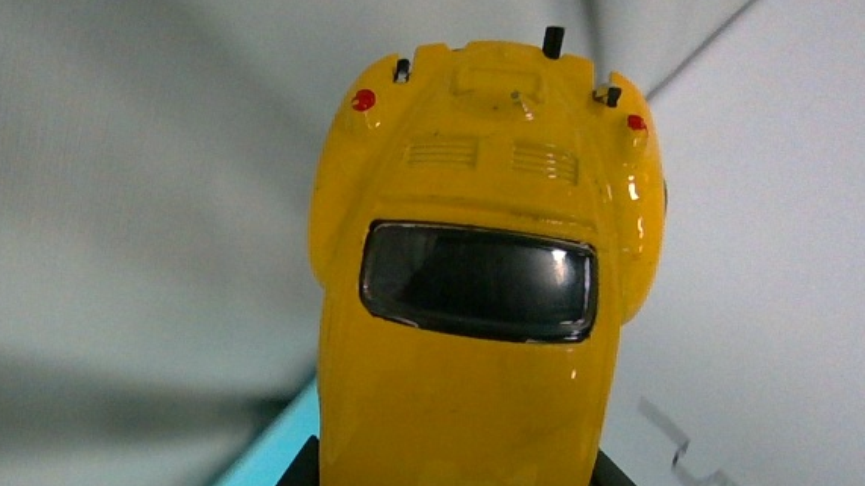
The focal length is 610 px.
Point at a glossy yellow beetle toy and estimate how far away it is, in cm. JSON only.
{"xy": [487, 218], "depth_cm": 6.8}
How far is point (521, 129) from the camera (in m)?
0.071
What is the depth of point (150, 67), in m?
0.162
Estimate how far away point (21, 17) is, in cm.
13.3
